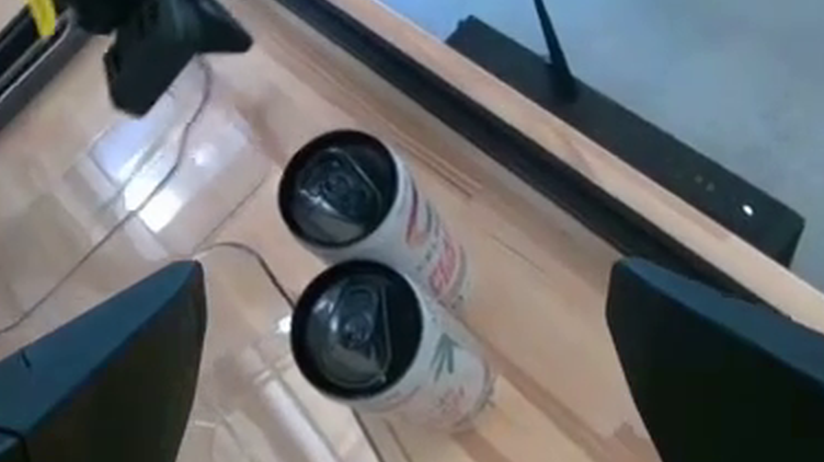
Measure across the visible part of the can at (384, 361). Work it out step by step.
Physical size ≈ 4.9 cm
Opposite edges: (350, 404), (432, 302)
Size in pixels = √((432 − 350)² + (404 − 302)²) = 131 px
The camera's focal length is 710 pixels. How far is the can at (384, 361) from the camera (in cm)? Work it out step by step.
Depth = focal length × physical size / size in pixels = 710 × 4.9 / 131 = 26.6 cm
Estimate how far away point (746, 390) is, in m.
0.075
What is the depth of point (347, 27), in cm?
52.2
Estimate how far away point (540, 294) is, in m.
0.407
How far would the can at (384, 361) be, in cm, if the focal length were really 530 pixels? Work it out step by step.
Depth = focal length × physical size / size in pixels = 530 × 4.9 / 131 = 19.8 cm
